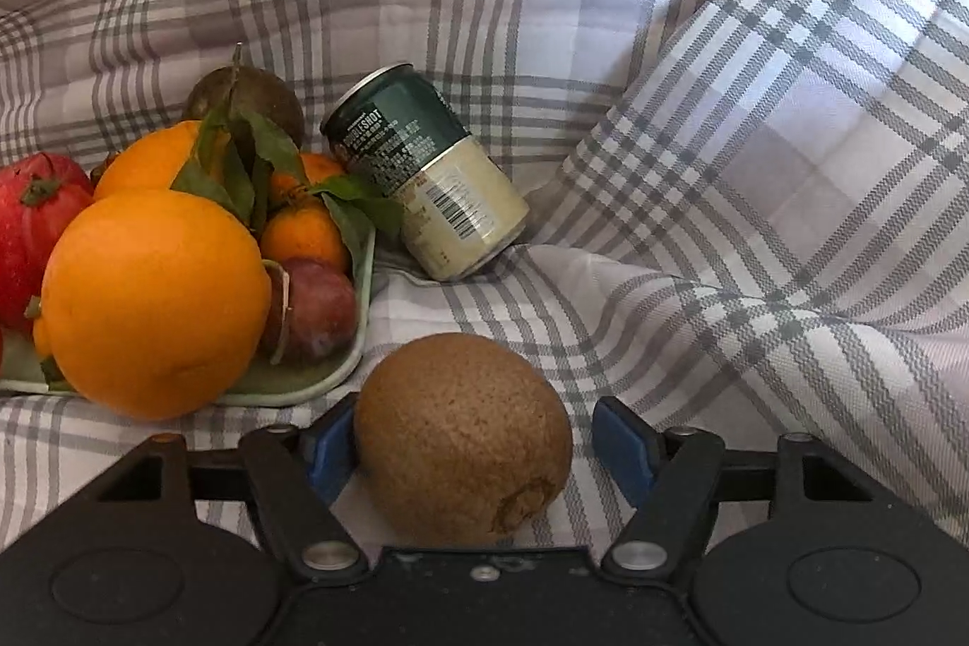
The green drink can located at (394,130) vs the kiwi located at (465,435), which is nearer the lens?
the kiwi
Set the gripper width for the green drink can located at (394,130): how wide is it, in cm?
roughly 4.3 cm
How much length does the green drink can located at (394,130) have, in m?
roughly 0.093 m
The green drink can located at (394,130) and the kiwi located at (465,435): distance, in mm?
roughly 139 mm
